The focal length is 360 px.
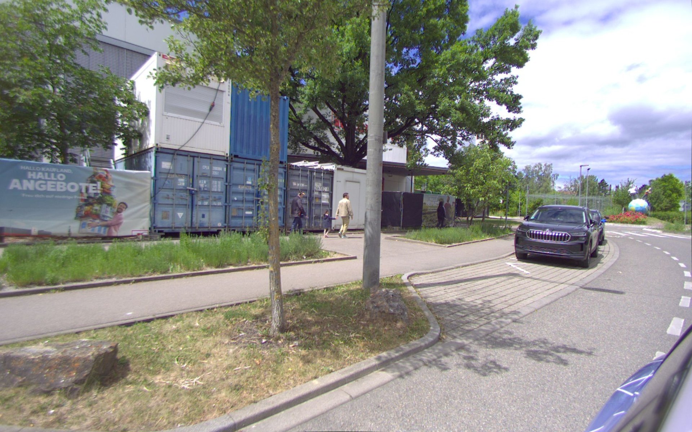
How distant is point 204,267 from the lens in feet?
22.1

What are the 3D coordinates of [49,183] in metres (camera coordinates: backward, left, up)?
(-9.33, 7.61, 0.72)

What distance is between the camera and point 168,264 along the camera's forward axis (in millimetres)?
6423

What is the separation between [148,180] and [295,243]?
5617 mm

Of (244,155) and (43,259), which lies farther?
(244,155)

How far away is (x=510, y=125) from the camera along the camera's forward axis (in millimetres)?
18688

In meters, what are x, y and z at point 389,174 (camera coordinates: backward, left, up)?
(-37.44, -5.05, 3.74)

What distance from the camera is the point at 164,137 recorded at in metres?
11.2

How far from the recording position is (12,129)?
33.4 ft

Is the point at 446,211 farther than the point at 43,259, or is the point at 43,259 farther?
the point at 446,211

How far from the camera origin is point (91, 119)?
1105 centimetres

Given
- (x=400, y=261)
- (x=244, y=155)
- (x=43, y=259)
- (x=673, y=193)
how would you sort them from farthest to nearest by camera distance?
1. (x=673, y=193)
2. (x=244, y=155)
3. (x=400, y=261)
4. (x=43, y=259)

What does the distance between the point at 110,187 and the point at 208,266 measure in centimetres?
559

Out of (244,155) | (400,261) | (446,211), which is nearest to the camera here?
(400,261)

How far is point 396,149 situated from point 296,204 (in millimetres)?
27098

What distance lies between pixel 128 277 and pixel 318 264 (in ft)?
11.9

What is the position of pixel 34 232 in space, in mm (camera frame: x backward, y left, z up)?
(-9154, 7859, -516)

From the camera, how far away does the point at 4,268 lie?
545 cm

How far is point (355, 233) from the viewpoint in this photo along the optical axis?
52.2 ft

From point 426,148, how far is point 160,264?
44.0 feet

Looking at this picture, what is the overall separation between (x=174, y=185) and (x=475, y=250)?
32.2 ft

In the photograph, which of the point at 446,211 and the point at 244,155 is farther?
the point at 446,211

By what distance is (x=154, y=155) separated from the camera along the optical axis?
11.0 m
